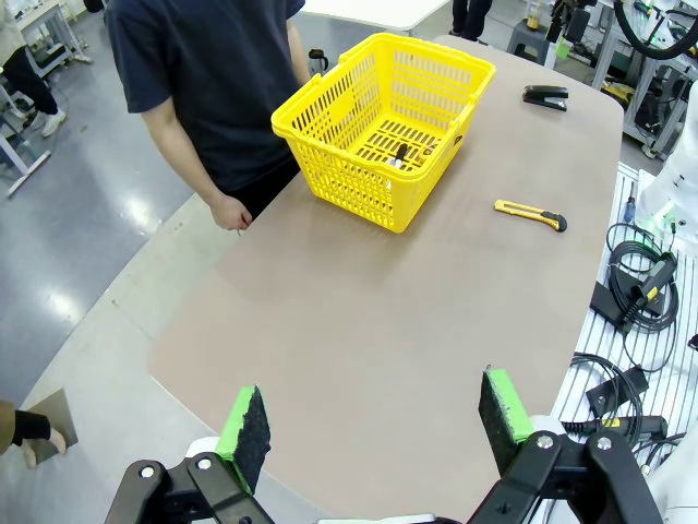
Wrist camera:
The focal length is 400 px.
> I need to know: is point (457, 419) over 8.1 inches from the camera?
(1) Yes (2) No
1
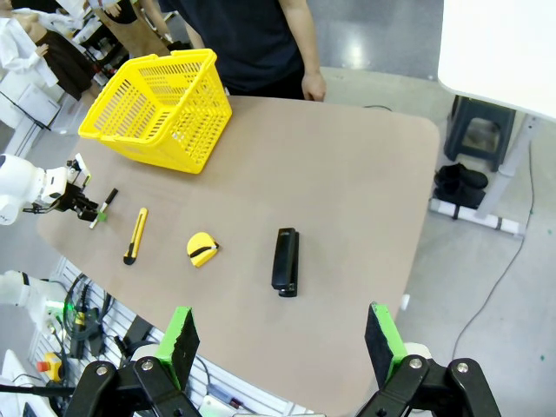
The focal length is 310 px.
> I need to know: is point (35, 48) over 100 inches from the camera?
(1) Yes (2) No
2
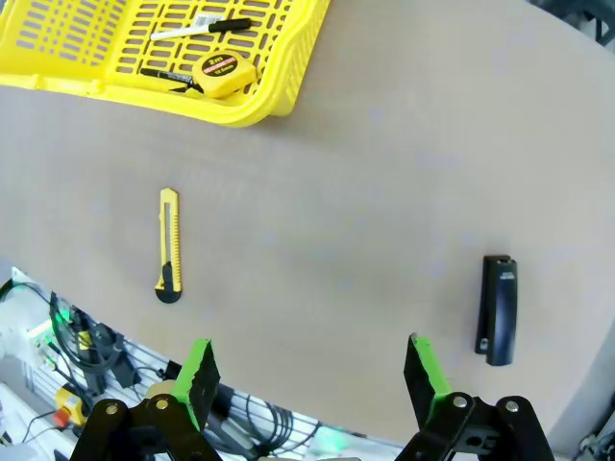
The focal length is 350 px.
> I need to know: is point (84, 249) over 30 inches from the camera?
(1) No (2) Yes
1
